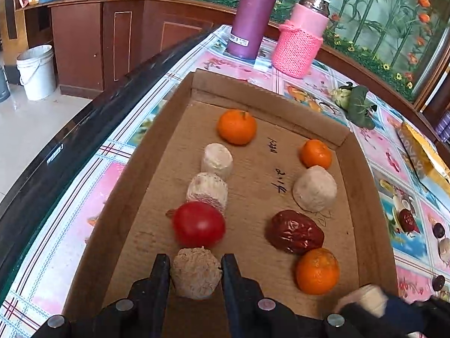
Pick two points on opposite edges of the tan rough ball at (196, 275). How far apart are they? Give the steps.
Real span ≈ 2.8 cm
Edges: (194, 247), (198, 300)
Apparent span = sqrt((198 - 194)^2 + (300 - 247)^2) = 53 px
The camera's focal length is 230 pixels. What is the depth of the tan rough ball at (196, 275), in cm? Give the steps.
Distance from the camera = focal length * real span / apparent span = 230 * 2.8 / 53 = 12.2 cm
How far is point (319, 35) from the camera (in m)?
0.293
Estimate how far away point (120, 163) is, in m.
0.180
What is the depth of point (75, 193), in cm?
15.7
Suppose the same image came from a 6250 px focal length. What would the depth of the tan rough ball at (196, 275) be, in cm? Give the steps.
Distance from the camera = focal length * real span / apparent span = 6250 * 2.8 / 53 = 330.2 cm
